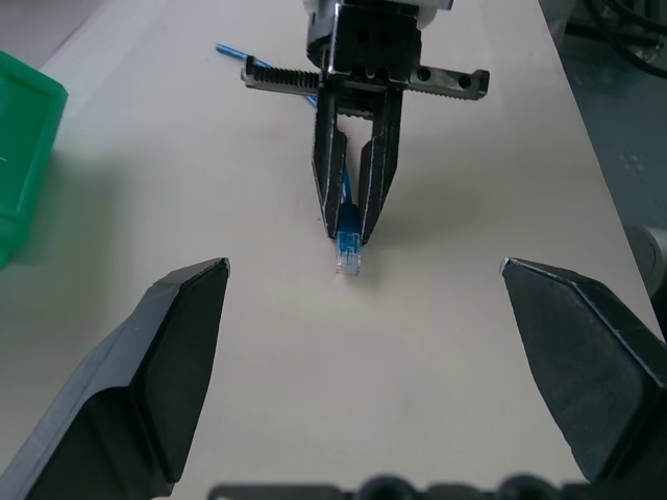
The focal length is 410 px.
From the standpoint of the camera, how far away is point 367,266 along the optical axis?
0.654 feet

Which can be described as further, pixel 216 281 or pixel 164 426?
pixel 216 281

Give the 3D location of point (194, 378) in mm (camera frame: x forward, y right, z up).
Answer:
(78, -27, -24)

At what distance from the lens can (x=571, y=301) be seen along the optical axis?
7.6 centimetres

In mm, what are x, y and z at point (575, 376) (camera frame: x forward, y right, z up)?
(75, 44, -23)

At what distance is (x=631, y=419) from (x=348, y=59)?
0.16 meters

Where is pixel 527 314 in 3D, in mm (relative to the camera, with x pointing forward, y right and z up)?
(93, 44, -14)

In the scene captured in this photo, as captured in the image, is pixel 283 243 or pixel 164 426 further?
pixel 283 243

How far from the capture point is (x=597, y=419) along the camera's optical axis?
6.9 centimetres

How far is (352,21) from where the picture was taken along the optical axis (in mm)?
176

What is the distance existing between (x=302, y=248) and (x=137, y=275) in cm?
8.3

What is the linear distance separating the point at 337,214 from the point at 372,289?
3.9cm

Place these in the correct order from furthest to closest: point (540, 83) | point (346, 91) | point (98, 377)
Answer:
point (540, 83) > point (346, 91) > point (98, 377)

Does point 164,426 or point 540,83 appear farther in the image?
point 540,83

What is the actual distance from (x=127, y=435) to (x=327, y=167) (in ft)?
0.50

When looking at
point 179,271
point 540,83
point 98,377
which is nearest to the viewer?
point 98,377

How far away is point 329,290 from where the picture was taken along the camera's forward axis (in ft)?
0.63

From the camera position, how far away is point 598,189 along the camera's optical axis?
22.9cm

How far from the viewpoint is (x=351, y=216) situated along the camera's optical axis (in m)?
0.20

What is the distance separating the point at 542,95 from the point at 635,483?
280 millimetres

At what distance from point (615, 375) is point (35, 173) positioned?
258mm

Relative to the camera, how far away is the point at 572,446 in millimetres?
75

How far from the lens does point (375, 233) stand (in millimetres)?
210
